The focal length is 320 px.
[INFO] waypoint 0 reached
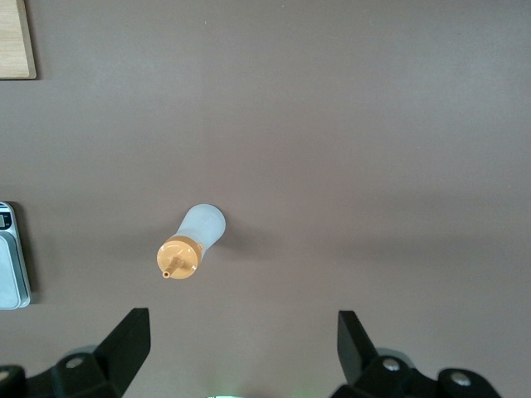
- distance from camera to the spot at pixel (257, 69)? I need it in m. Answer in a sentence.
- Seen from the camera, the spot at pixel (257, 69) lies at a depth of 0.495 m.
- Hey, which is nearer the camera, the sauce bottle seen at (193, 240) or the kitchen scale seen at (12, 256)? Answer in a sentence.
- From the camera's viewpoint, the closer of the sauce bottle seen at (193, 240) and the kitchen scale seen at (12, 256) is the sauce bottle.
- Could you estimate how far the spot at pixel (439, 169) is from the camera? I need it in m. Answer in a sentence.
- The camera depth at the spot at pixel (439, 169) is 0.517 m.
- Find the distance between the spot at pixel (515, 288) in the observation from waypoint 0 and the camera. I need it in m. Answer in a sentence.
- The spot at pixel (515, 288) in the observation from waypoint 0 is at a depth of 0.559 m.
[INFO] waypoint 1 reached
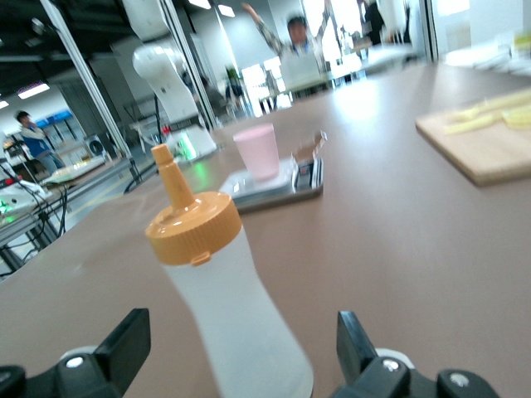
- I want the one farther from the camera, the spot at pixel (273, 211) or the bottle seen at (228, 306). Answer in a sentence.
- In terms of distance to the camera, between the spot at pixel (273, 211) and the bottle seen at (228, 306) the larger belongs to the spot at pixel (273, 211).
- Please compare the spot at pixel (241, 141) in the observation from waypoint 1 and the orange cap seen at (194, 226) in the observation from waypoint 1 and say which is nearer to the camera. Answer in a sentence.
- Of the spot at pixel (241, 141) in the observation from waypoint 1 and the orange cap seen at (194, 226) in the observation from waypoint 1, the shallower in depth is the orange cap seen at (194, 226) in the observation from waypoint 1.
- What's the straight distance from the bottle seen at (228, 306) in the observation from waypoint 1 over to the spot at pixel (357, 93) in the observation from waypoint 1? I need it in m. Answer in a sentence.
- The 3D distance between the bottle seen at (228, 306) in the observation from waypoint 1 and the spot at pixel (357, 93) in the observation from waypoint 1 comes to 1.304 m.
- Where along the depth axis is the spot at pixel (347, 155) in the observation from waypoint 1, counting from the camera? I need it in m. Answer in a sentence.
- The depth of the spot at pixel (347, 155) in the observation from waypoint 1 is 0.670 m.
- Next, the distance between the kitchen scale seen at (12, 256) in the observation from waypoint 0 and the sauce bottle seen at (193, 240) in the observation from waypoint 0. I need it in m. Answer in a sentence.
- A string stretched from the kitchen scale seen at (12, 256) in the observation from waypoint 0 to the sauce bottle seen at (193, 240) in the observation from waypoint 0 would measure 0.386 m.
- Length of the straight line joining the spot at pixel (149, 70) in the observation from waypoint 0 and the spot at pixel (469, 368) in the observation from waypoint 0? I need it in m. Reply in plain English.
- Straight-line distance, the spot at pixel (149, 70) in the observation from waypoint 0 to the spot at pixel (469, 368) in the observation from waypoint 0: 0.779 m.
